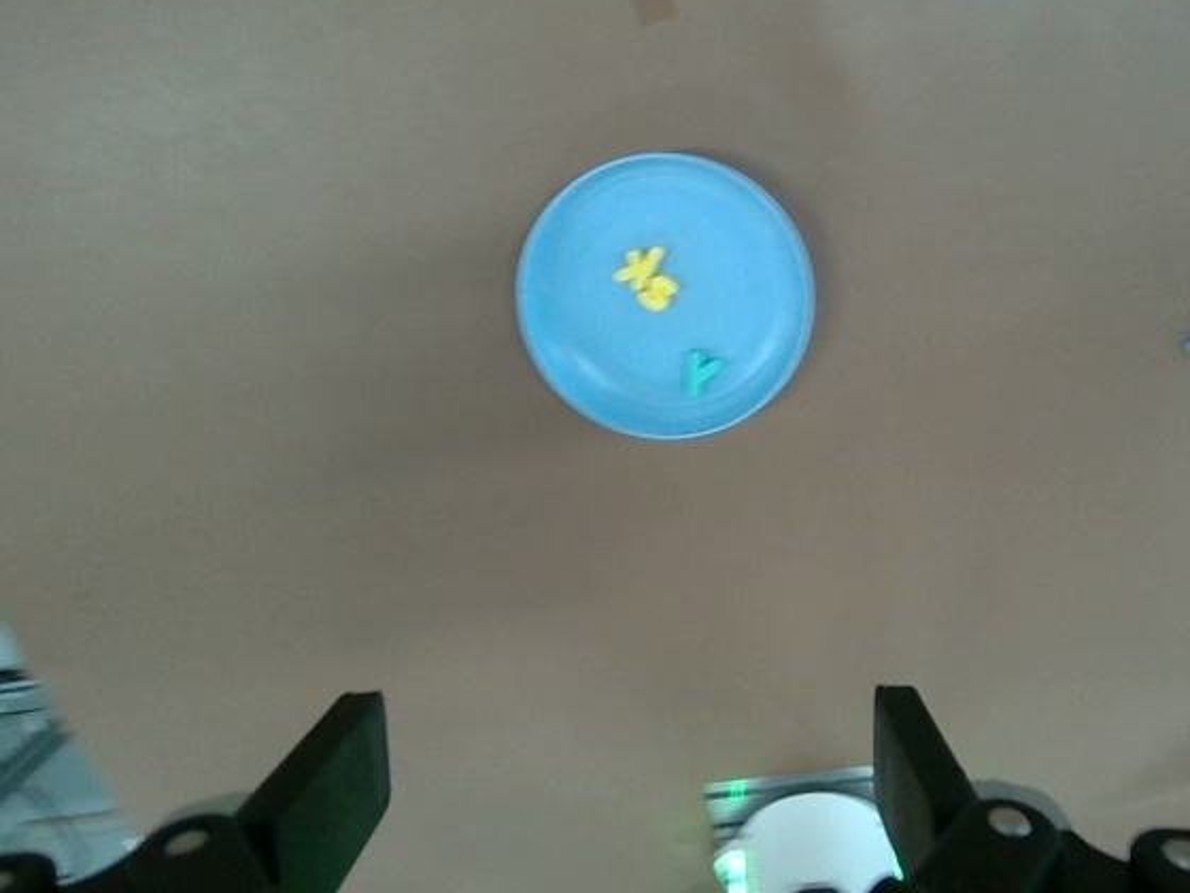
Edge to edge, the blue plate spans 7.9 inches.
